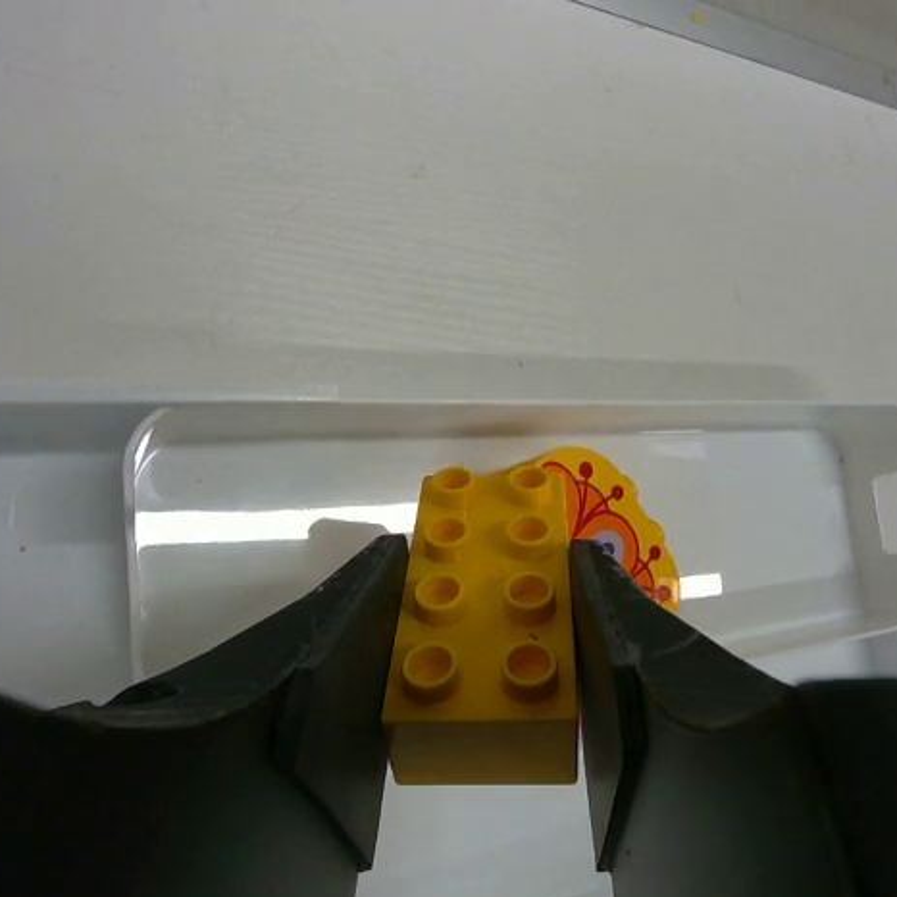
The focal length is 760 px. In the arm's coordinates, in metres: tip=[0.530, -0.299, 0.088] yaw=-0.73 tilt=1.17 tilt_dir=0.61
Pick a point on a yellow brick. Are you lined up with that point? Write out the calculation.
Yellow brick: at (482, 674)
Spot straight below the gripper: (500, 554)
Error right in the image ≈ -0.014 m
Error up in the image ≈ -0.022 m
Image right, in the arm's axes = (cos(yaw), sin(yaw)) = (cos(-0.73), sin(-0.73)) = (0.745, -0.667)
Image up, in the arm's axes = (-sin(yaw), cos(yaw)) = (0.667, 0.745)
Move = error right × image right + error up × image up = -0.014 × (0.745, -0.667) + (-0.022) × (0.667, 0.745) = (-0.025, -0.007) m
Target = tip + move = (0.530, -0.299) + (-0.025, -0.007) = (0.505, -0.306) m
Distance to move = √((-0.025)² + (-0.007)²) = 0.026 m
Lined up (within 0.02 m)? 0.026 ≥ 0.02, so no
